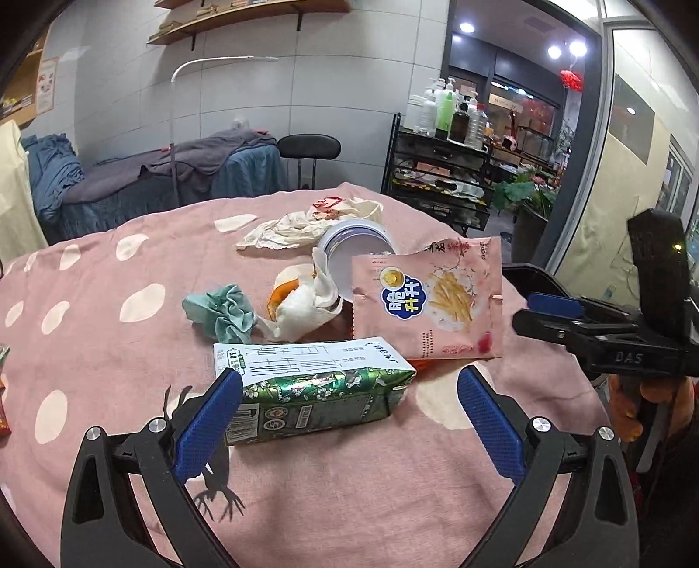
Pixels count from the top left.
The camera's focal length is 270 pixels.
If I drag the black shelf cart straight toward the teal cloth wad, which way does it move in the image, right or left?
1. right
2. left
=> 2.
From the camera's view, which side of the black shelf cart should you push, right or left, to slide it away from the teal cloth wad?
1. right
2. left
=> 2.
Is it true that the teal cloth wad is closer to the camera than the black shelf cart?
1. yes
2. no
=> 1.
